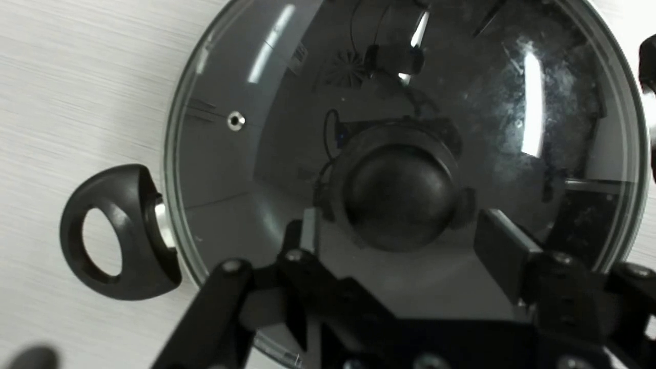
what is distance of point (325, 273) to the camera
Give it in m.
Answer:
0.111m.
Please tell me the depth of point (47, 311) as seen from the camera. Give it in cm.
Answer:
36.8cm.
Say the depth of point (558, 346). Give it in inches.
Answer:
3.0in.
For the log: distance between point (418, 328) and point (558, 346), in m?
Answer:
0.028m.
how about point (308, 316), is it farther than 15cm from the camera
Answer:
Nope.
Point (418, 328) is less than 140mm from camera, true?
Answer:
Yep.
